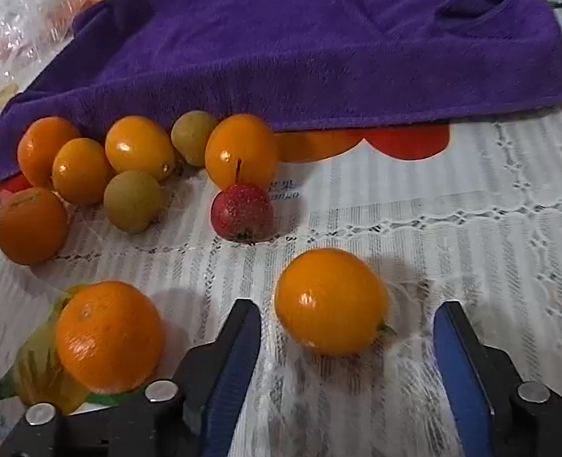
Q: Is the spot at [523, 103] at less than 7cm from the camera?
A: No
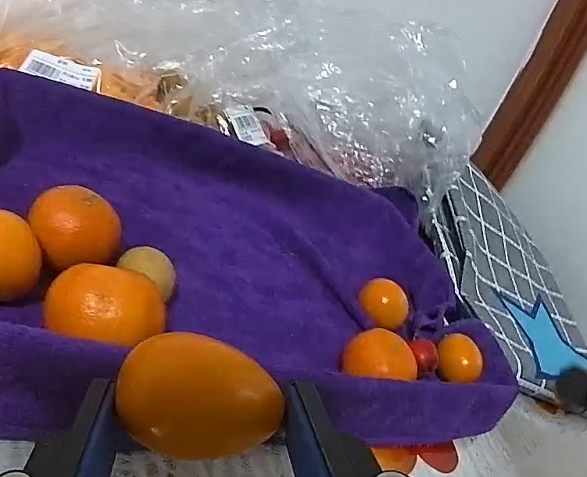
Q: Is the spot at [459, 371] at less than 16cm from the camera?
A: No
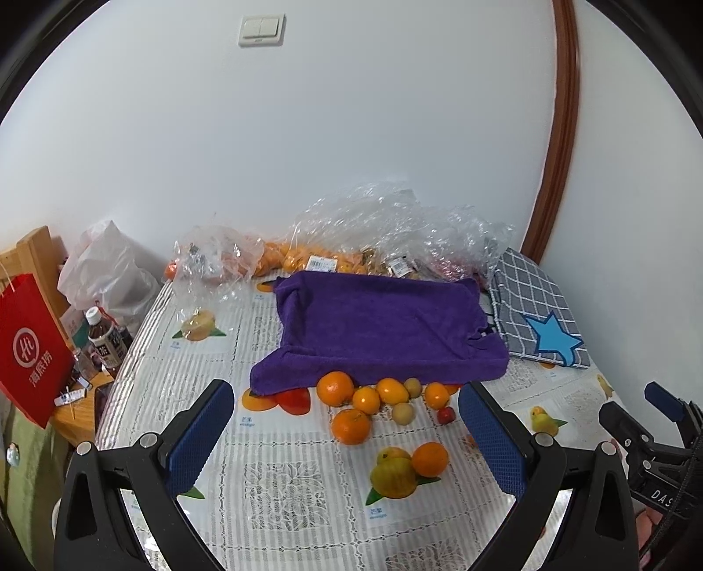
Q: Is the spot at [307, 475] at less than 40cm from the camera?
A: Yes
